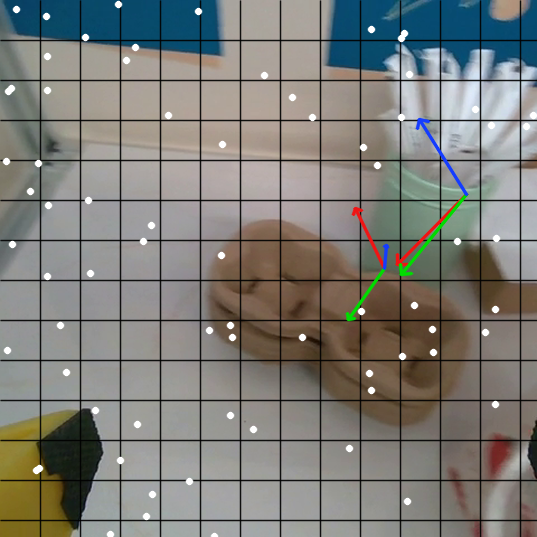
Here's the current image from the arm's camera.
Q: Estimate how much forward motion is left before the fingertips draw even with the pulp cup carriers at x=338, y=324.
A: About 22.5 cm.
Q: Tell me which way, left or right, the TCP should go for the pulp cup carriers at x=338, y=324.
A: Right.
